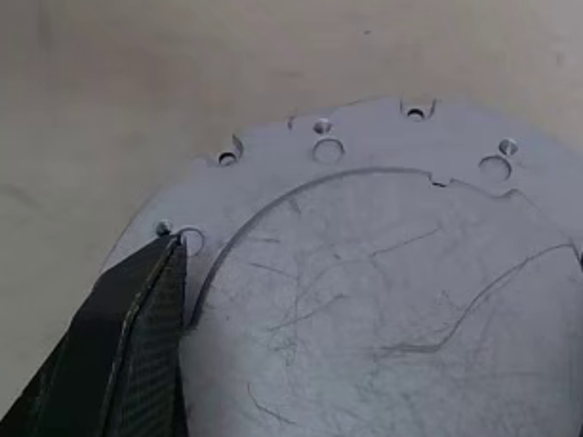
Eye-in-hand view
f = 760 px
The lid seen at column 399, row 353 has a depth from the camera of 9 centimetres.
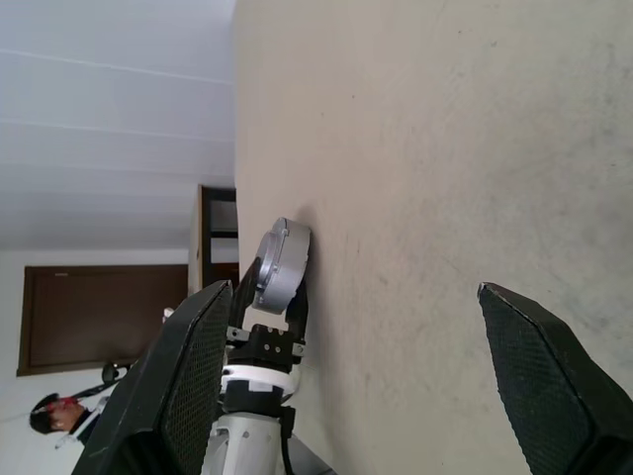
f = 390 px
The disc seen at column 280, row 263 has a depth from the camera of 33 centimetres.
